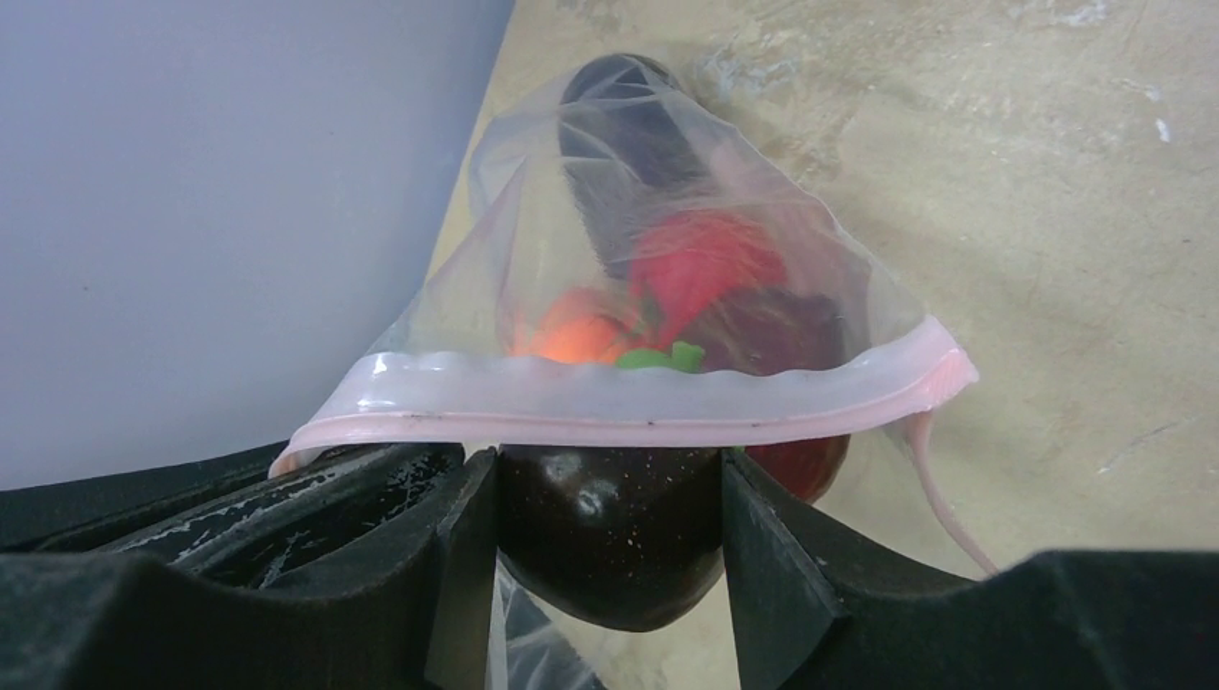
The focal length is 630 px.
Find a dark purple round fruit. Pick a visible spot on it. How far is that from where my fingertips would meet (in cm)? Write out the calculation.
Where the fingertips would meet: pixel (613, 464), depth: about 14.8 cm
Dark purple round fruit: pixel (611, 538), depth: about 12.1 cm
Ahead = object depth - fingertip depth = 12.1 - 14.8 = -2.7 cm
Right of the fingertips: about 0.0 cm
Down from the fingertips: about 1.0 cm
Total distance = sqrt(ahead^2 + right^2 + down^2) = sqrt((-2.7)^2 + 0.0^2 + 1.0^2) = 2.9 cm
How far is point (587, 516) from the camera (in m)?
0.12
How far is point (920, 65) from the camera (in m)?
0.28
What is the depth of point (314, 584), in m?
0.07
